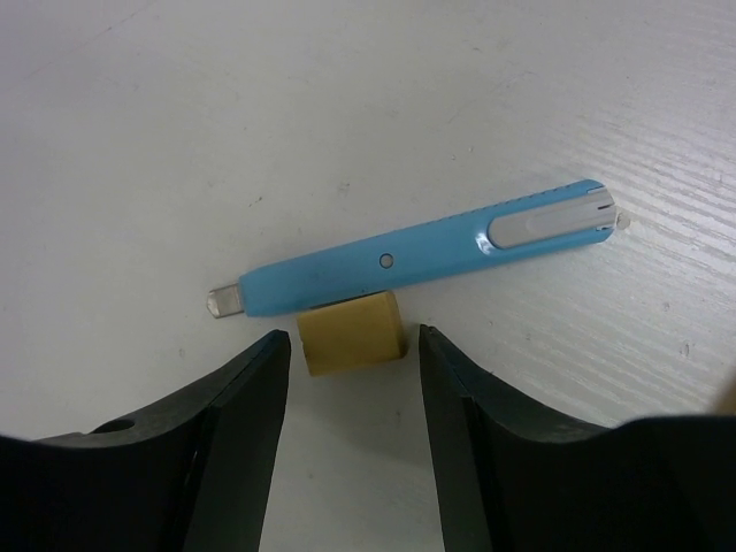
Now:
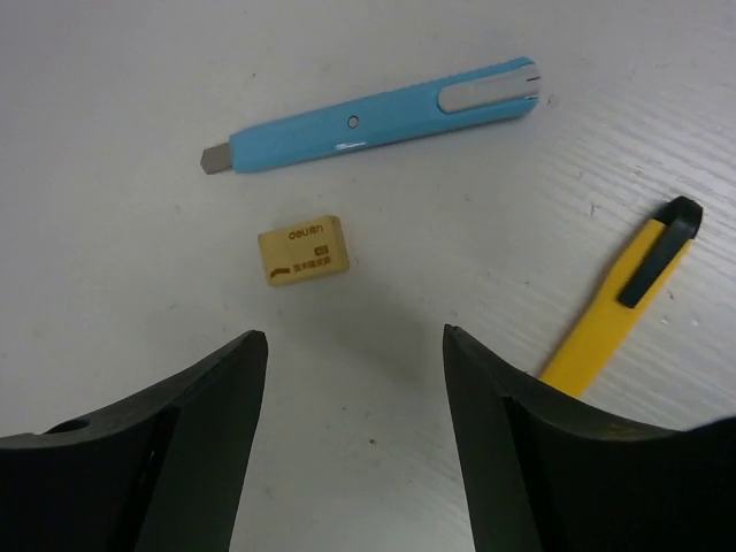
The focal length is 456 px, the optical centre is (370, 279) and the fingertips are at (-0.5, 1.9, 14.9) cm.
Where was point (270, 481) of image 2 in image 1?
out of view
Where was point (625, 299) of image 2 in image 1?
out of view
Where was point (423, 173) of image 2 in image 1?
[473, 313]
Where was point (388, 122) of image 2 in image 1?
[429, 260]
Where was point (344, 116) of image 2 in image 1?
[375, 254]
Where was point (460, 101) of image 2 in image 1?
[516, 235]
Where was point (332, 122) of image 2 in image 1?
[362, 260]
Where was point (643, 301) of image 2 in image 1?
out of view
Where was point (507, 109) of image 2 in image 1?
[576, 242]
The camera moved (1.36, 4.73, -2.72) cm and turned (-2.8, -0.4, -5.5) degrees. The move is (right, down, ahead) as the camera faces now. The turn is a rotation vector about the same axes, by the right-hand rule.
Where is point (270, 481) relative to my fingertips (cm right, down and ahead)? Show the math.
In image 1: out of view, so can't triangulate
Estimated depth ≈ 20.1 cm
Right of the camera = (x - centre x) × depth / focal length = (270 - 370) × 20.1 / 456 = -4.4 cm
Down from the camera = (y - centre y) × depth / focal length = (481 - 279) × 20.1 / 456 = 8.9 cm
Offset = (right, down, depth) - fingertips = (-4.4, 8.9, 20.1) - (-0.5, 1.9, 14.9) = (-3.9, 7.0, 5.2) cm
Between the fingers? no
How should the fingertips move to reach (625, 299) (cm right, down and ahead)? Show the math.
In image 1: out of view, so can't triangulate
Estimated depth ≈ 14.9 cm
Right of the camera = (x - centre x) × depth / focal length = (625 - 370) × 14.9 / 456 = 8.3 cm
Down from the camera = (y - centre y) × depth / focal length = (299 - 279) × 14.9 / 456 = 0.7 cm
Offset = (right, down, depth) - fingertips = (8.3, 0.7, 14.9) - (-0.5, 1.9, 14.9) = (8.8, -1.2, 0.0) cm
Between the fingers? no
